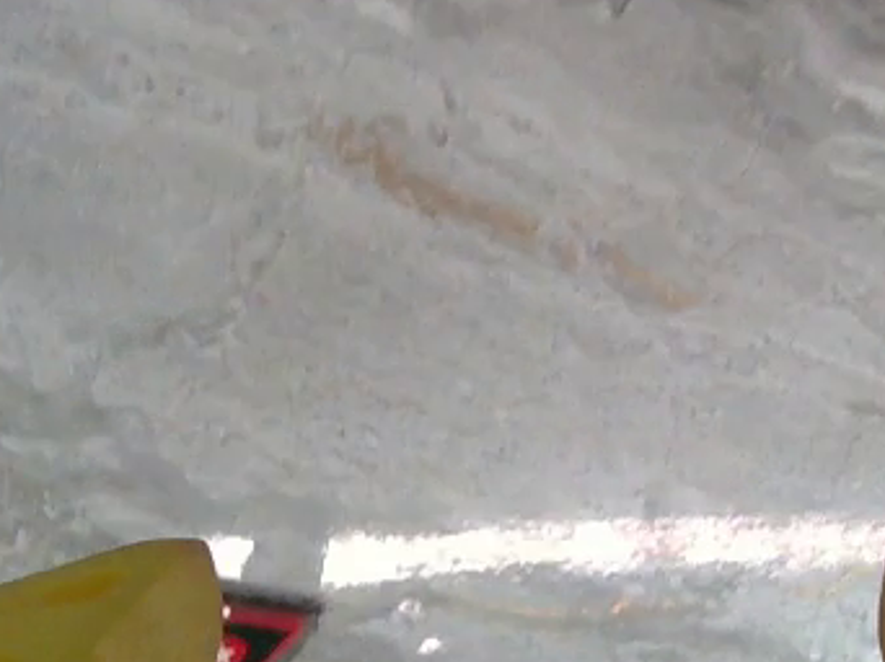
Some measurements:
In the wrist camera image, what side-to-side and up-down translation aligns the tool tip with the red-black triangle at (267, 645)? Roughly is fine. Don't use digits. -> Seventy-eight millimetres to the left, then one hundred sixty-three millimetres down.
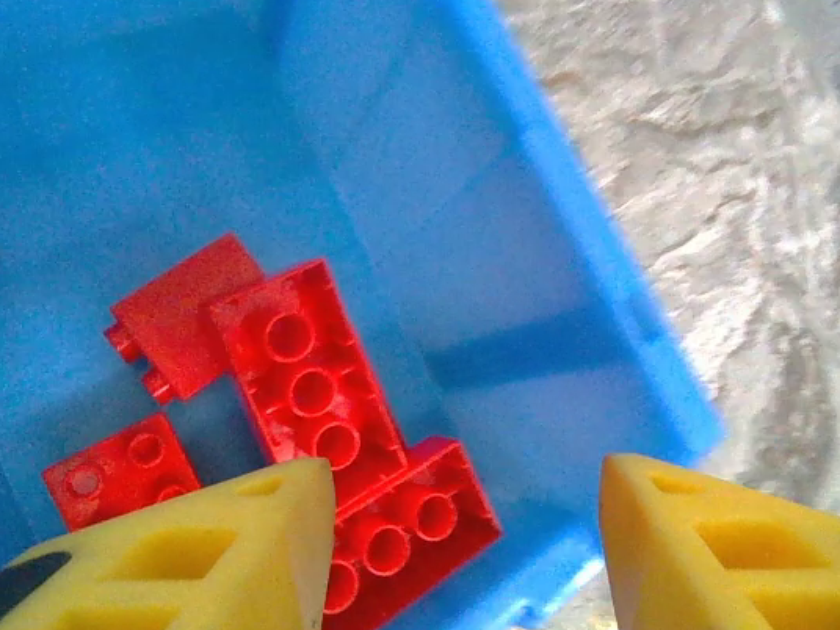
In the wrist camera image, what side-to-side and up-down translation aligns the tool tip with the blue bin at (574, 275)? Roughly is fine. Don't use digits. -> Twenty-four millimetres to the right, then ten millimetres up.
